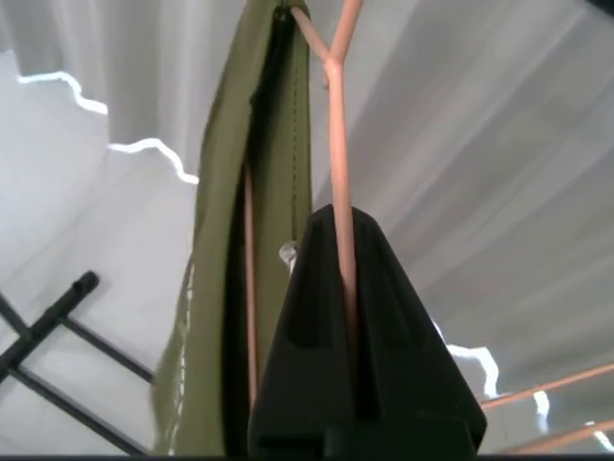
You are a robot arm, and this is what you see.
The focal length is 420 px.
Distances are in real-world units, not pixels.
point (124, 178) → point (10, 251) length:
1.2 feet.
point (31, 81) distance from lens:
4.4 feet.
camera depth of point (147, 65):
3.6 feet.
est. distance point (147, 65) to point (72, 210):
1.5 feet.
